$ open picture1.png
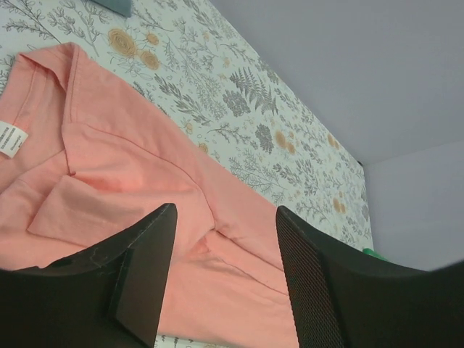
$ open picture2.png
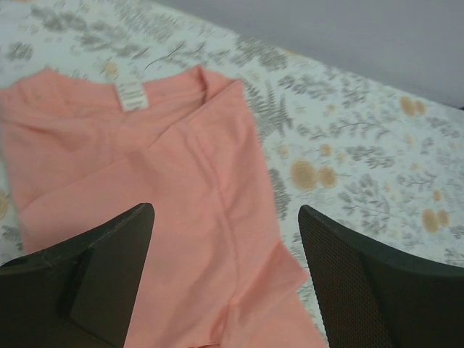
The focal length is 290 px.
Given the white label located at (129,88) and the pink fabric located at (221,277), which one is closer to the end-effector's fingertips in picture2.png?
The pink fabric.
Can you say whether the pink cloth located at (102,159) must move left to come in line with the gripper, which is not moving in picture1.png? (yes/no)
No.
